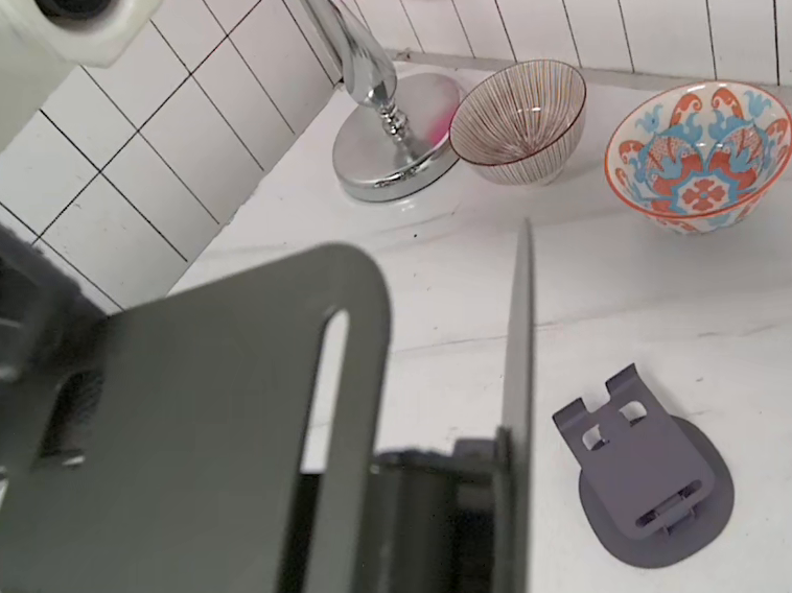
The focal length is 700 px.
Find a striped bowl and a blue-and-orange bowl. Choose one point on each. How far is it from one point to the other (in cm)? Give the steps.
Striped bowl: pixel (519, 121), depth ≈ 58.5 cm
Blue-and-orange bowl: pixel (697, 172), depth ≈ 49.6 cm
Offset in the image plane ≈ 13.0 cm
Depth offset = 58.5 − 49.6 = 8.9 cm
Total distance = √(offset in the image plane² + depth offset²) = √(13.0² + 8.9²) = 15.8 cm
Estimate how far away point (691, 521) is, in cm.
37.8
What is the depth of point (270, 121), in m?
0.841
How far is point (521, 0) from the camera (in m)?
0.661
